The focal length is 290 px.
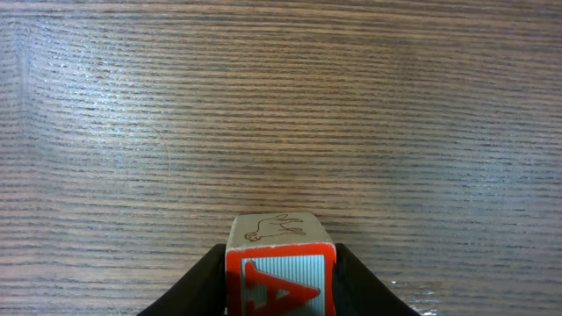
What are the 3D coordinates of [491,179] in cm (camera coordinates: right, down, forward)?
(8.2, 0.8, 11.0)

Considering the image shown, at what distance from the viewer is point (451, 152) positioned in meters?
0.108

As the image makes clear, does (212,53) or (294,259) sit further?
(212,53)

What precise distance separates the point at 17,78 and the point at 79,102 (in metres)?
0.022

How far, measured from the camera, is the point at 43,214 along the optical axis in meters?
0.103

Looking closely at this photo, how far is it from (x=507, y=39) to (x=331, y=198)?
0.292 ft

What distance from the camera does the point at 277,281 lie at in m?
0.075

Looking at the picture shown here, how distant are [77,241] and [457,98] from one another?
0.151m

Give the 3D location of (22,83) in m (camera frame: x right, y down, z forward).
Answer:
(-0.091, -0.026, 0.099)

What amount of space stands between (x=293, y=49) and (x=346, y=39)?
0.020 metres

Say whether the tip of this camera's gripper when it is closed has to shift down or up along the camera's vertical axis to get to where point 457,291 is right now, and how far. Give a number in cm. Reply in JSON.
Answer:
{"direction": "down", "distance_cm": 2.0}

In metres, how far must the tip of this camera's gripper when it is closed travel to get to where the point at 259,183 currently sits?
0.028

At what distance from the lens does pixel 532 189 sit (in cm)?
11.1

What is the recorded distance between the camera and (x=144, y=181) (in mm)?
103

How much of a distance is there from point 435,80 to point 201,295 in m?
0.105

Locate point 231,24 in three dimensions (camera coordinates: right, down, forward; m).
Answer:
(-0.018, -0.047, 0.100)

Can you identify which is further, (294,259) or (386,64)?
(386,64)

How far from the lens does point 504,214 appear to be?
4.39 inches

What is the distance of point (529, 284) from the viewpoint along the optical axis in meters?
0.115

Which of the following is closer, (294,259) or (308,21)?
(294,259)

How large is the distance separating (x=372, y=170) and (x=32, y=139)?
0.124 m

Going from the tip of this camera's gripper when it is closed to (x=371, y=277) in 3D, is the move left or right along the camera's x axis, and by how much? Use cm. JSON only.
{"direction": "right", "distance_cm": 2.3}

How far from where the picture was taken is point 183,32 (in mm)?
99

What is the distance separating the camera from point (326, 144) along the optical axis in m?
0.105

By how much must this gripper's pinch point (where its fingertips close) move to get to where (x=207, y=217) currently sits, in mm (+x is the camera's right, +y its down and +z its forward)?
(-26, -12, 10)
